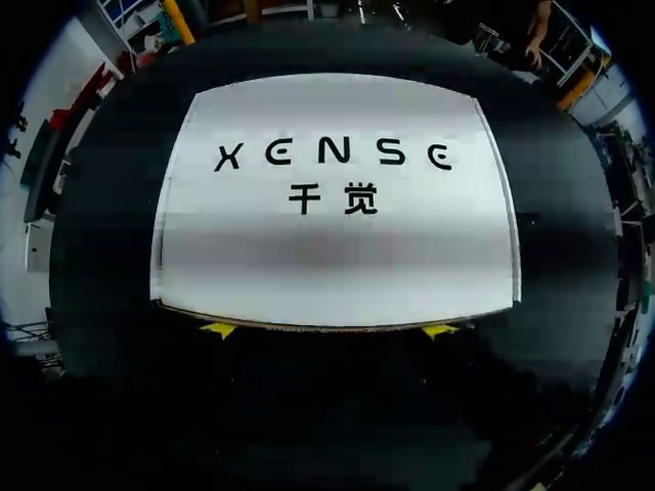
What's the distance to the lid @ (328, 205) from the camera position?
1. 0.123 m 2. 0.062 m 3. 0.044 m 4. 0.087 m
4.
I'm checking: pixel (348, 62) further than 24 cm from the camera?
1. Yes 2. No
2.
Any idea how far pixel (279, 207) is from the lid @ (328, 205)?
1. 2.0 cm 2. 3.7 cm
1.
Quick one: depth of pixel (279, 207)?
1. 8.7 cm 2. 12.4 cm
1.
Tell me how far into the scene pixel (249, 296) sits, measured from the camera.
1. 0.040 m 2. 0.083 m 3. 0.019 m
2.
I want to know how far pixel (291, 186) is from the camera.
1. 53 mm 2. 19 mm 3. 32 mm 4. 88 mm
4.
